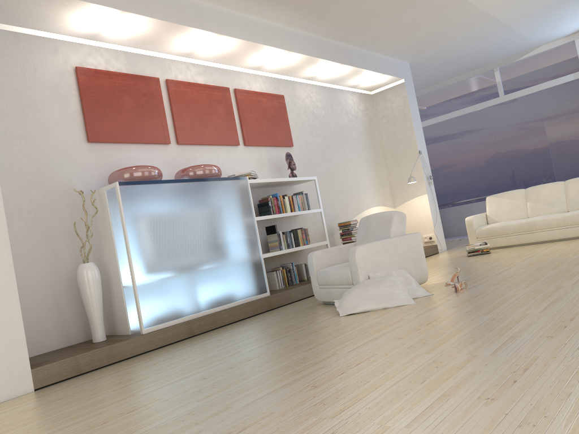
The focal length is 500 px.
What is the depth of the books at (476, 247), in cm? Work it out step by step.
Opposite edges: (465, 249), (489, 246)
True span ≈ 35.7 cm
Span in the image = √((489 - 465)² + (249 - 246)²) = 24 px
Depth = focal length × true span / span in the image = 500 × 35.7 / 24 = 743.8 cm
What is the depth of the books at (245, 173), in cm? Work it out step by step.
Opposite edges: (227, 175), (257, 176)
True span ≈ 38.3 cm
Span in the image = √((257 - 227)² + (176 - 175)²) = 30 px
Depth = focal length × true span / span in the image = 500 × 38.3 / 30 = 638.3 cm
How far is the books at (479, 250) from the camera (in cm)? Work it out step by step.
Opposite edges: (466, 251), (489, 250)
True span ≈ 34.6 cm
Span in the image = √((489 - 466)² + (251 - 250)²) = 23 px
Depth = focal length × true span / span in the image = 500 × 34.6 / 23 = 752.2 cm
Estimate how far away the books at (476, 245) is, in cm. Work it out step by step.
Opposite edges: (466, 247), (487, 243)
True span ≈ 32.3 cm
Span in the image = √((487 - 466)² + (247 - 243)²) = 21 px
Depth = focal length × true span / span in the image = 500 × 32.3 / 21 = 769.0 cm
